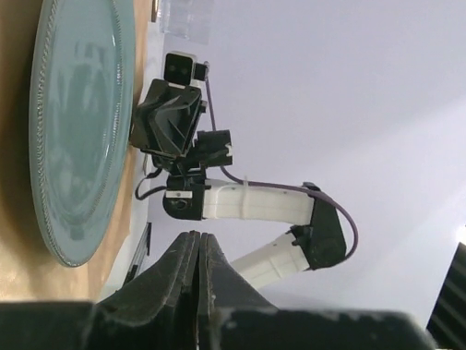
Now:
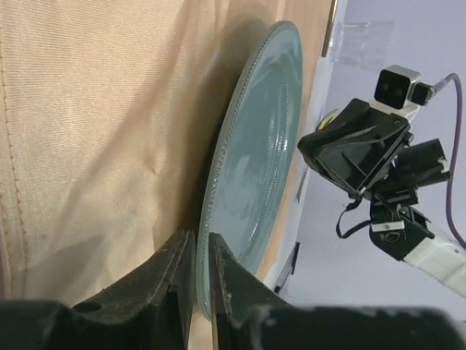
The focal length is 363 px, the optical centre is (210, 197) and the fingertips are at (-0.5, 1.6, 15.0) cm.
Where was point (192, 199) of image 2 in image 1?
[16, 104]
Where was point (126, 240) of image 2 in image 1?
out of view
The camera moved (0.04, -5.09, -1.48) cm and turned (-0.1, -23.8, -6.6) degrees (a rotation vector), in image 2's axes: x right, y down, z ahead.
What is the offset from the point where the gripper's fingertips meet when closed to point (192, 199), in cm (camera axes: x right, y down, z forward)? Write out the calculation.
Same point in image 1: (16, 104)
Lens distortion: small
Without the rotation = (16, 104) rotated by (0.1, 23.8, 6.6) degrees = (192, 103)
Disparity in y = 103 - 199 = -96 px
Pixels from centre = 103 - 197 = -94 px
Depth = (focal length · move down - pixels from centre · move ahead) / disparity = (363 · (-5.09) - (-94) · (-1.48)) / (-96) = (-1847.67 - 139.12) / (-96) = -1986.79 / (-96) = 20.7 cm
Right of the camera = (x - centre x) · depth / focal length = (192 - 210) · 20.7 / 363 = -1.0 cm
Down from the camera = (y - centre y) · depth / focal length = (199 - 197) · 20.7 / 363 = 0.1 cm
Offset = (right, down, depth) - fingertips = (-1.0, 0.1, 20.7) - (-0.5, 1.6, 15.0) = (-0.5, -1.5, 5.7) cm
Between the fingers? no
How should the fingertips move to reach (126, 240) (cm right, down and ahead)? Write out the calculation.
Same point in image 1: out of view, so can't triangulate
Depth by eye ≈ 15.2 cm
Right of the camera = (x - centre x) · depth / focal length = (126 - 210) · 15.2 / 363 = -3.5 cm
Down from the camera = (y - centre y) · depth / focal length = (240 - 197) · 15.2 / 363 = 1.8 cm
Offset = (right, down, depth) - fingertips = (-3.5, 1.8, 15.2) - (-0.5, 1.6, 15.0) = (-3.0, 0.2, 0.2) cm
Between the fingers? maybe
